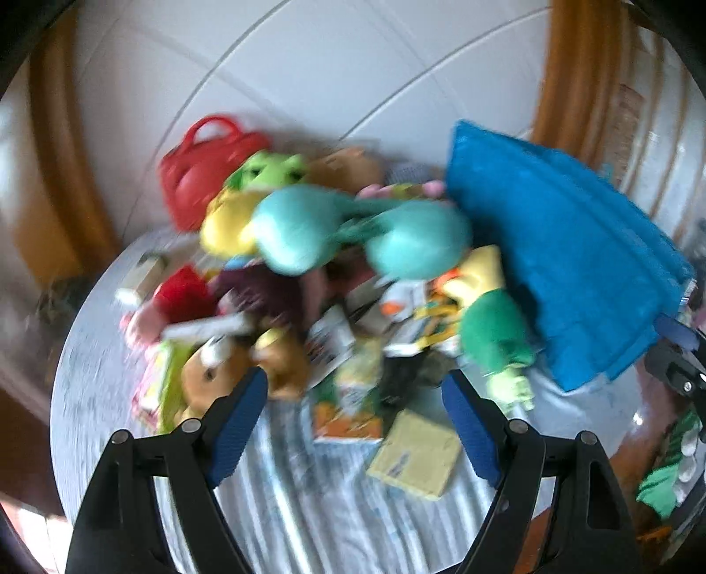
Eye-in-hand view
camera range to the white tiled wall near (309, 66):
51.9 centimetres.
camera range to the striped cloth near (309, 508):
26.0 centimetres.
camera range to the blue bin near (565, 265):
31.5 centimetres.
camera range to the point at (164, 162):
48.3 centimetres.
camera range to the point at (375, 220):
29.1 centimetres.
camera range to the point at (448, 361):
40.1 centimetres.
